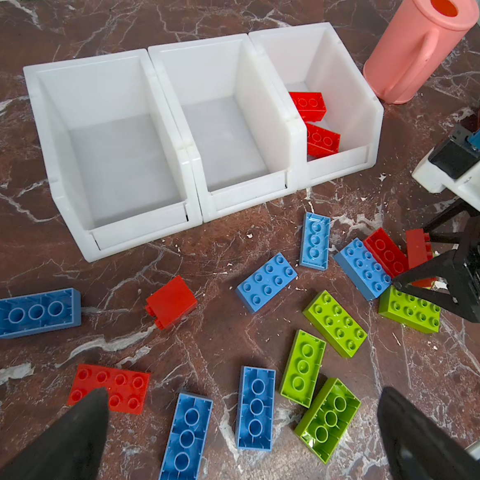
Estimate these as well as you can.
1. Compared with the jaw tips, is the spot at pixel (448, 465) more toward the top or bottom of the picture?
The spot at pixel (448, 465) is nearer the bottom of the picture than the jaw tips.
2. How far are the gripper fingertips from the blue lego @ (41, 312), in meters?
It measures 0.257 m.
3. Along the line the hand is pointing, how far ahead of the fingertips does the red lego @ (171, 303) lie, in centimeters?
15.6 cm ahead.
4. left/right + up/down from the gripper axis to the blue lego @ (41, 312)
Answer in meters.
Move the gripper 0.189 m left and 0.083 m down.
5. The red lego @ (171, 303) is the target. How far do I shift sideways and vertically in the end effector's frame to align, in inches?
Aligning the claw with the red lego @ (171, 303) in the end effector's frame takes 2.6 in left and 3.1 in down.
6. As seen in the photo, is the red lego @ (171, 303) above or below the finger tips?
The red lego @ (171, 303) appears above the finger tips in the photo.
